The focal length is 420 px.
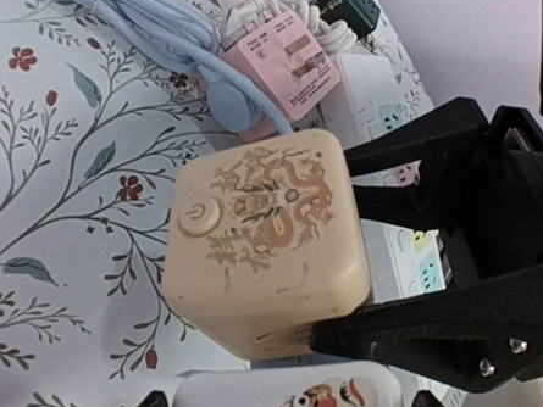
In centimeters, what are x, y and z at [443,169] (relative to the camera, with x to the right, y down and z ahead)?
(6.9, -1.3, 15.6)

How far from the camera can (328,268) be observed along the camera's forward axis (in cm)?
10.4

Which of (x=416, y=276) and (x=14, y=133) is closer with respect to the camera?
(x=14, y=133)

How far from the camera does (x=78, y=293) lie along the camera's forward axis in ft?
0.601

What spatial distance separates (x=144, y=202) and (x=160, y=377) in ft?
0.310

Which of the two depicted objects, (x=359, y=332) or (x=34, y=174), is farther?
(x=34, y=174)

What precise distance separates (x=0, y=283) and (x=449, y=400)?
41.9cm

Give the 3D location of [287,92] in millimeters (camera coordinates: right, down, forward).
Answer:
(10, -70, 254)

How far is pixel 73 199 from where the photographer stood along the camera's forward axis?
0.195 metres

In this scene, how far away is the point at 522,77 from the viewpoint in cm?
54.4

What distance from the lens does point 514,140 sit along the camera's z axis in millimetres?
145

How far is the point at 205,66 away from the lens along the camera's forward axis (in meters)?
0.244

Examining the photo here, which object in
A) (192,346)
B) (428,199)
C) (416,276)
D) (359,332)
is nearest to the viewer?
(359,332)

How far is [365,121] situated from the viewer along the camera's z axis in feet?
0.947

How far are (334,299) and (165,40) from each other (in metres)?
0.204

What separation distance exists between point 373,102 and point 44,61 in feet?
0.765

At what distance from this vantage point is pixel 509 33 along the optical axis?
0.531 meters

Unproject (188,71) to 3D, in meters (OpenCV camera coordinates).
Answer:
(-0.055, -0.087, 0.263)

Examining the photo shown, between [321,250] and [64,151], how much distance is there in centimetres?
15.7

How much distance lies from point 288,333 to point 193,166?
6.2 cm

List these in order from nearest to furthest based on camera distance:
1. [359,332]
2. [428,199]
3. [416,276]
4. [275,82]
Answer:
[359,332] → [428,199] → [275,82] → [416,276]

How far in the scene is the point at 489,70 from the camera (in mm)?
572
